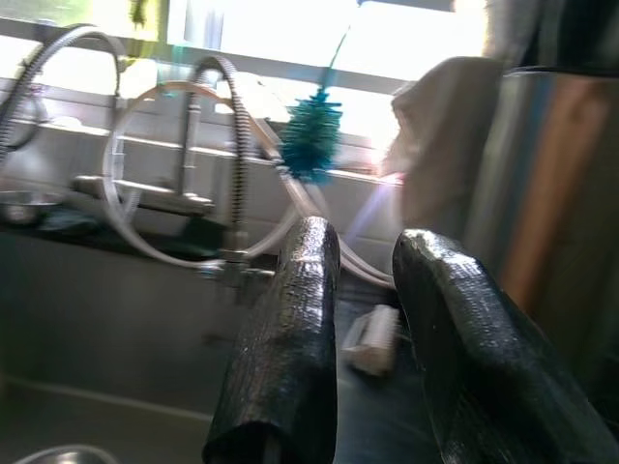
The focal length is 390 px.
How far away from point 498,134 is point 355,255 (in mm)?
224

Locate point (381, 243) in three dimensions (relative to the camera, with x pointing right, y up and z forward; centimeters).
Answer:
(9.3, -2.3, 50.1)

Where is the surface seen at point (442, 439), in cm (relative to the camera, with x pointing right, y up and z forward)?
(2.3, -3.6, 6.5)

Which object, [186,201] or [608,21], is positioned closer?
[608,21]

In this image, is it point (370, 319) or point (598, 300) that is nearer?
point (598, 300)

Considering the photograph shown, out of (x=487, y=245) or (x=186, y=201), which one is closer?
(x=487, y=245)

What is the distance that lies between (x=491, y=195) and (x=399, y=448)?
0.181m

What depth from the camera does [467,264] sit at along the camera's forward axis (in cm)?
7.3

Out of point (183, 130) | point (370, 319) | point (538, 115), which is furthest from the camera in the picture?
point (183, 130)

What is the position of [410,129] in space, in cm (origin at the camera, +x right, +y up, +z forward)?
(10.4, 9.9, 39.6)

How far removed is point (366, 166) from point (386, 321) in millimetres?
264

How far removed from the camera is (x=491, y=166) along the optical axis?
28.3 centimetres

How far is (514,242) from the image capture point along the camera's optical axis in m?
0.267

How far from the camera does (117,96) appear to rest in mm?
487

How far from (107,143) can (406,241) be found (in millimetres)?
491

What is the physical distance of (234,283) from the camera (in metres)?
0.366

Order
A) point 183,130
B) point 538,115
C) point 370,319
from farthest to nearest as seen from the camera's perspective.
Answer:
point 183,130
point 370,319
point 538,115

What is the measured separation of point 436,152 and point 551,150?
0.117m

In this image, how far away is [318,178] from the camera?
1.219 feet

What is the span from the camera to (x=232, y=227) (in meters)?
0.360

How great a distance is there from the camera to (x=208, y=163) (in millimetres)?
509

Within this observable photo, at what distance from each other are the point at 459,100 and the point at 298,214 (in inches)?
9.34

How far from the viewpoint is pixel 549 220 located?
0.847 ft
